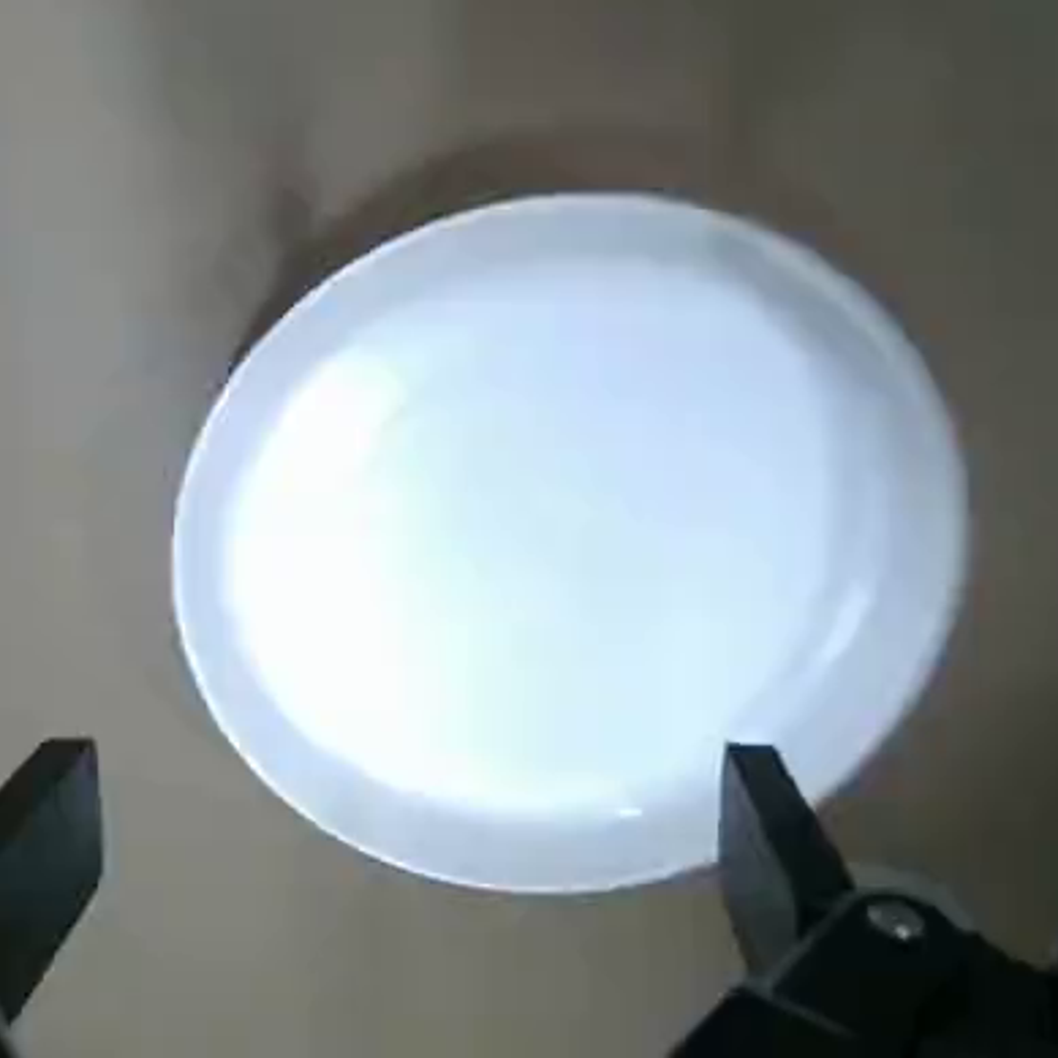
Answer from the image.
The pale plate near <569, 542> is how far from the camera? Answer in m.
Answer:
0.267 m
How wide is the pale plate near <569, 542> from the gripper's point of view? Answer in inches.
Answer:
7.6 in
